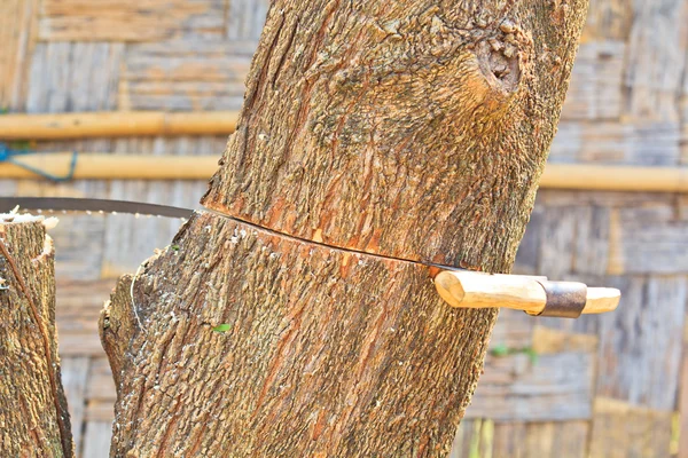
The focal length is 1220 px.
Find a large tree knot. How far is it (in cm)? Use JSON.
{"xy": [503, 55], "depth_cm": 121.9}
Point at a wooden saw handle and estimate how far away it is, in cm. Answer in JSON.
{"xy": [510, 293], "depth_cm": 121.2}
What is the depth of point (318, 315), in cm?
124.8
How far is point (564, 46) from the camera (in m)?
1.32
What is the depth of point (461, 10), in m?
1.21
